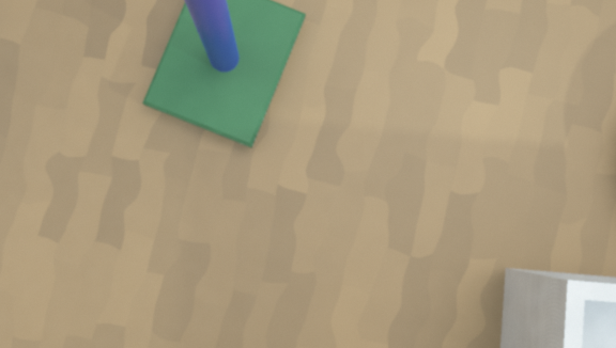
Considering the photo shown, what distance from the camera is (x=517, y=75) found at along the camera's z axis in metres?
0.569

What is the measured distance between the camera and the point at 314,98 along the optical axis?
0.563 meters

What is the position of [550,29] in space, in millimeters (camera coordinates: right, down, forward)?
(163, -97, 572)

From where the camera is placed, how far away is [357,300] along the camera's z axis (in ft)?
1.826

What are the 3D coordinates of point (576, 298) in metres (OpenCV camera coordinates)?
(0.138, 0.064, 0.441)

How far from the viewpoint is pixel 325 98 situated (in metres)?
0.563

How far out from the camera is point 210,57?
0.508m

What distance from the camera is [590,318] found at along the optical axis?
0.558 metres

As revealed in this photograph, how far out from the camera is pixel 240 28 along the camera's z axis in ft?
1.801

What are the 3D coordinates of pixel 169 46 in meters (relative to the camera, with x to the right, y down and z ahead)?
(-0.090, -0.083, 0.547)

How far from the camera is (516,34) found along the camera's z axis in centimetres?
57.1

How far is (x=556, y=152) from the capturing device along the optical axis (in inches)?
22.32

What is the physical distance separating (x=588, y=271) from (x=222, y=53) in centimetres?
27.9
